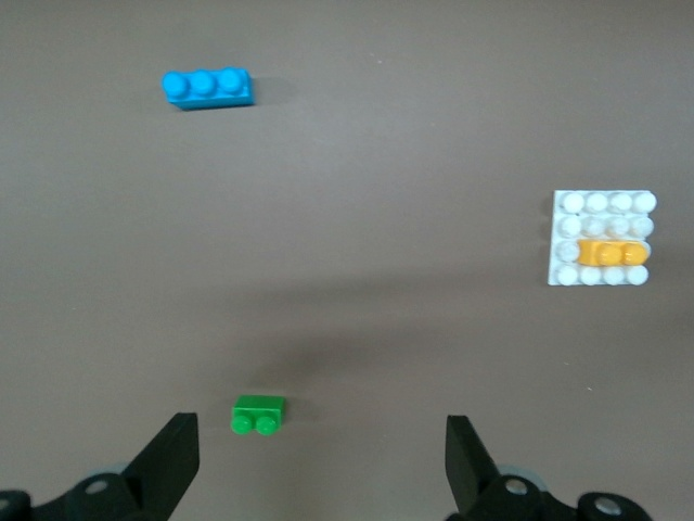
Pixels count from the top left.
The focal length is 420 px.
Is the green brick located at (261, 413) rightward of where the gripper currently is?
no
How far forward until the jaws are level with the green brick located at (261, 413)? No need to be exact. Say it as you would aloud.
thirty-seven centimetres
